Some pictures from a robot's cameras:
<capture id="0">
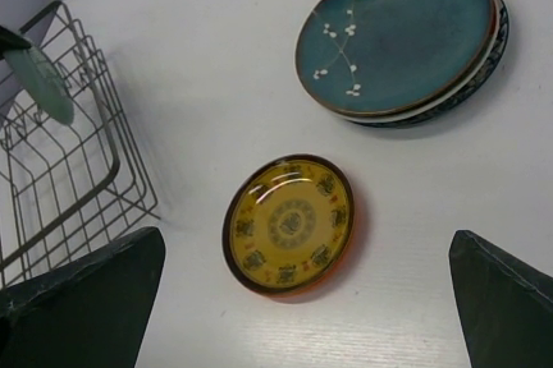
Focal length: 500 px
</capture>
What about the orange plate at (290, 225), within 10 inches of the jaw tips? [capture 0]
no
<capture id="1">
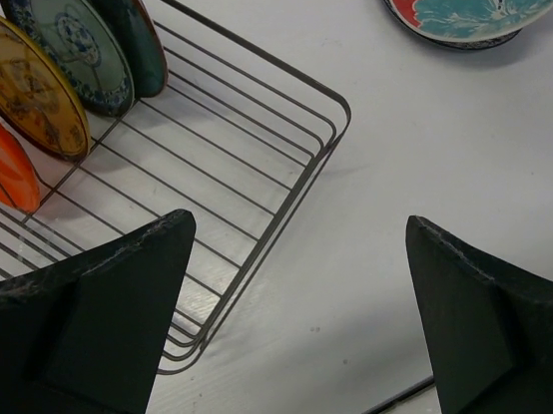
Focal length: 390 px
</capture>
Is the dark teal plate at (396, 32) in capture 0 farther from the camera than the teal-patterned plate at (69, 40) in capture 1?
yes
